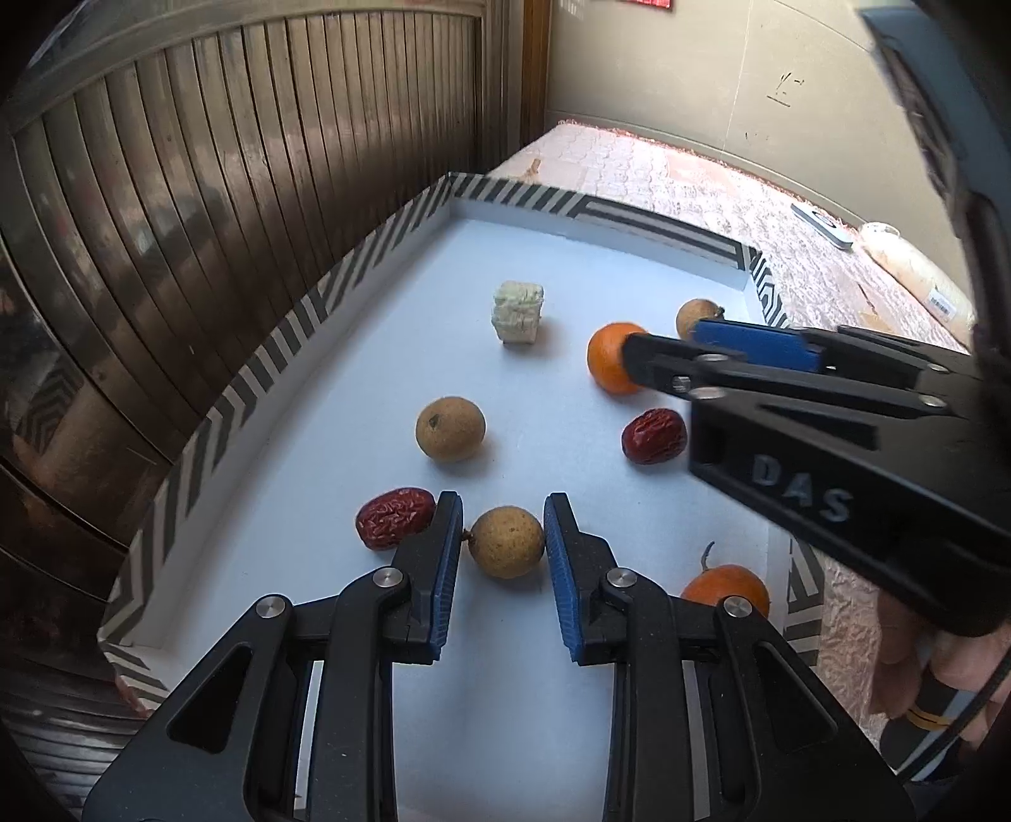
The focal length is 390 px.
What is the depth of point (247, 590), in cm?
11.2
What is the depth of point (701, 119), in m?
0.52
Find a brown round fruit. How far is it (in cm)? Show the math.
Position in the image: (450, 426)
Endpoints: (416, 429), (485, 429)
Size in the image = 485 - 416 = 69 px
Actual size: about 2.5 cm
Distance = focal length * actual size / size in the image = 390 * 2.5 / 69 = 14.1 cm
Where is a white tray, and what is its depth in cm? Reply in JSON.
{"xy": [503, 731], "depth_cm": 9.2}
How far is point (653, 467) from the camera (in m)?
0.15
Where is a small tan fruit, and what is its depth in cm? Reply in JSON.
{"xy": [696, 309], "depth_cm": 17.1}
